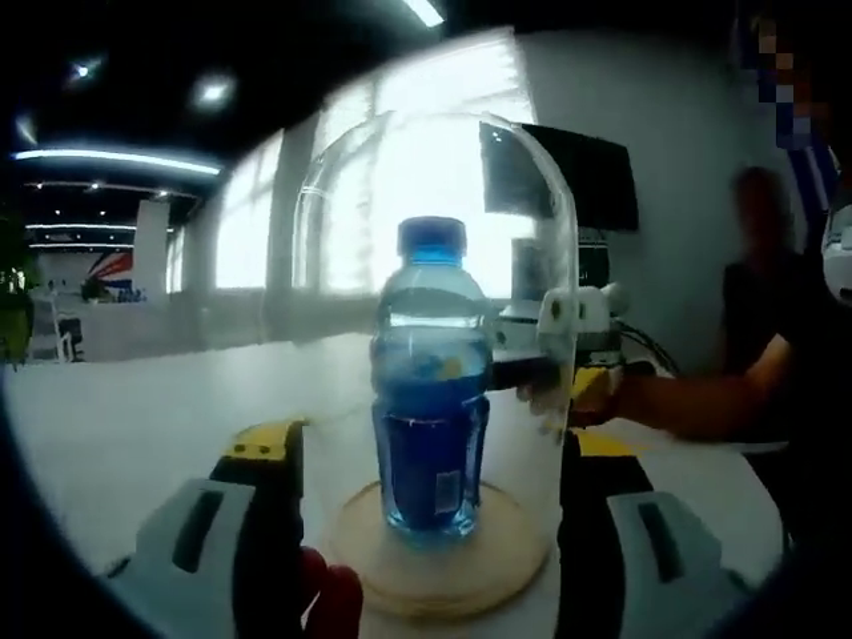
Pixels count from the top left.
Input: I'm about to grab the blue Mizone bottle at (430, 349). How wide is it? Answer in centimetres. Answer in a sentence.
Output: For the blue Mizone bottle at (430, 349), the width is 6.2 cm.
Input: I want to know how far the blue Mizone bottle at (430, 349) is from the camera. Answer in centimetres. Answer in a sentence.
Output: The blue Mizone bottle at (430, 349) appears at a camera distance of 13.4 cm.
